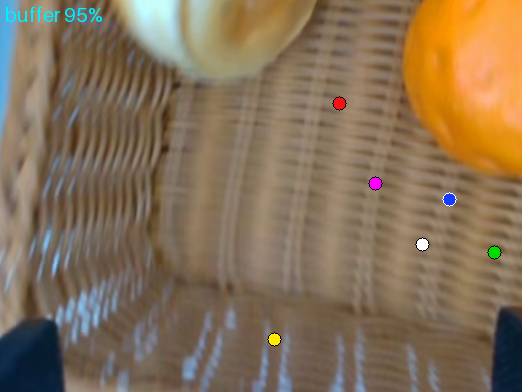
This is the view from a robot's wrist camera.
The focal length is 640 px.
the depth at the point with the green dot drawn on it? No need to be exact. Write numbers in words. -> twenty-five centimetres
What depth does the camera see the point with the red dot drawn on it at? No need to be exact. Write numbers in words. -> twenty-four centimetres
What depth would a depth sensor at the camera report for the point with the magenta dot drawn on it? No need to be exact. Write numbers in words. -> twenty-five centimetres
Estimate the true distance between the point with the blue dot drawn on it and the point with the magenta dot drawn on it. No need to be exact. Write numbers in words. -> three centimetres
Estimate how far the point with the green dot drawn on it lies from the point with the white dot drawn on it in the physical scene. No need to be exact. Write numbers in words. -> three centimetres
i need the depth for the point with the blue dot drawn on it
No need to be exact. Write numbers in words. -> twenty-five centimetres
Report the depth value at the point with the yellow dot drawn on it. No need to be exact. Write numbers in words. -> twenty-two centimetres
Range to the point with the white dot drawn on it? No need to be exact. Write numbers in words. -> twenty-five centimetres
